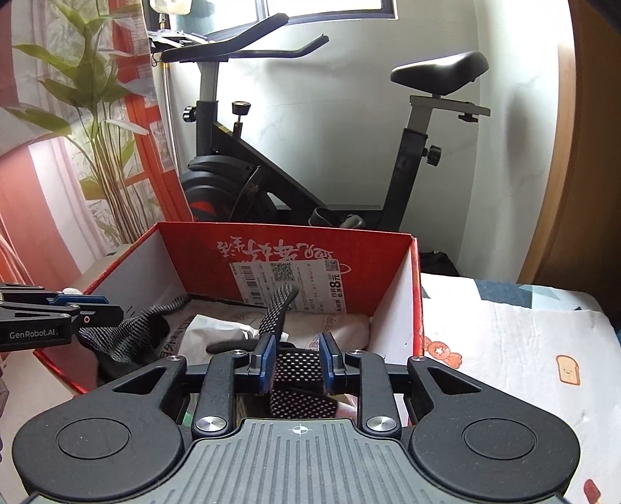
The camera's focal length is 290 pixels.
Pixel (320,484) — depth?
4.1 cm or so.
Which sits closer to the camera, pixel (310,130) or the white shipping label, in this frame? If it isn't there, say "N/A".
The closer one is the white shipping label.
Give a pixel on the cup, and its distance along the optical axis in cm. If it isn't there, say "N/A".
N/A
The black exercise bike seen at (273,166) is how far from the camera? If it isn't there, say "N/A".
Maybe 79.5 cm.
